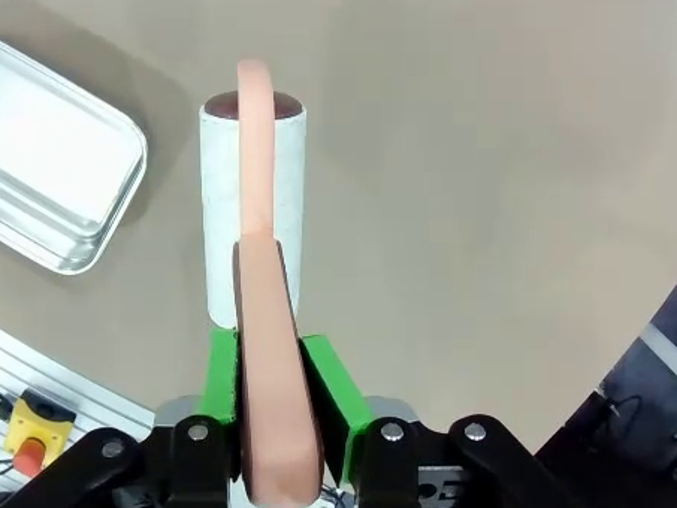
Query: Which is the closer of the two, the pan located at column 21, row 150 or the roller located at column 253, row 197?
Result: the roller
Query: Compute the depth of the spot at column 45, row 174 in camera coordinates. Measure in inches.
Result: 14.7 inches
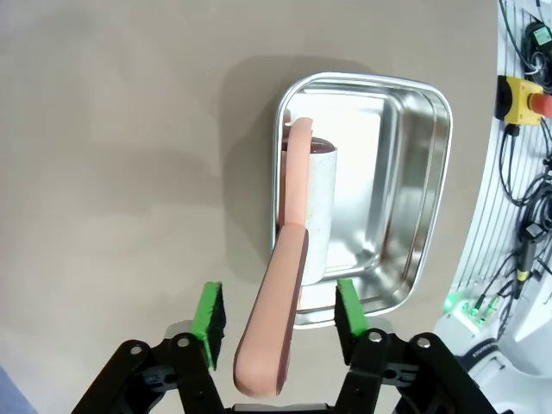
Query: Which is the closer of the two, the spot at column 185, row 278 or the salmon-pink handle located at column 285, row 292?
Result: the salmon-pink handle located at column 285, row 292
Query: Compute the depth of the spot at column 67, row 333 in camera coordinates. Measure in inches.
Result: 9.9 inches
